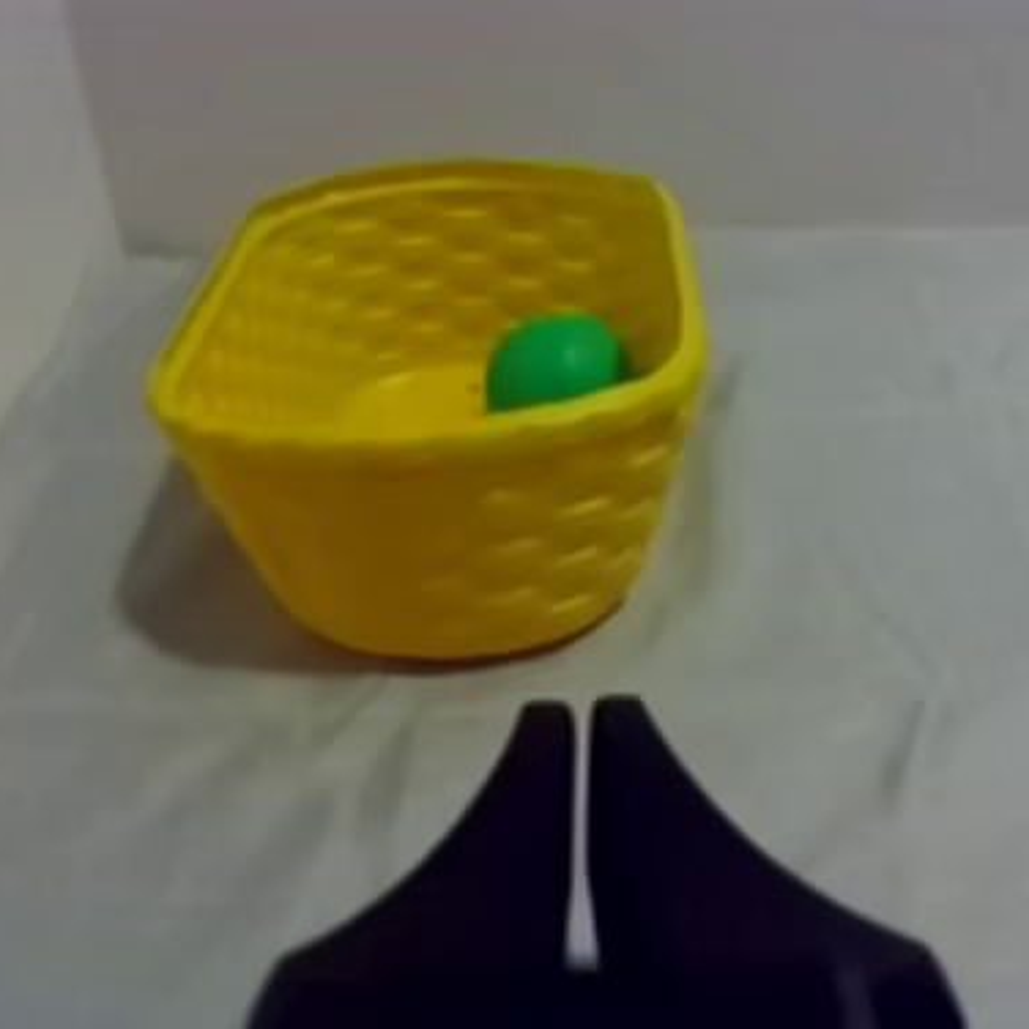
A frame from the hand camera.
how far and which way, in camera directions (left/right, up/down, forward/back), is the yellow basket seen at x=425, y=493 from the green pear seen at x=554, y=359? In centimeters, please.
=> left by 3.9 cm, down by 5.9 cm, back by 11.7 cm
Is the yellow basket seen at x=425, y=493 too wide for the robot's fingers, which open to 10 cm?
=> yes
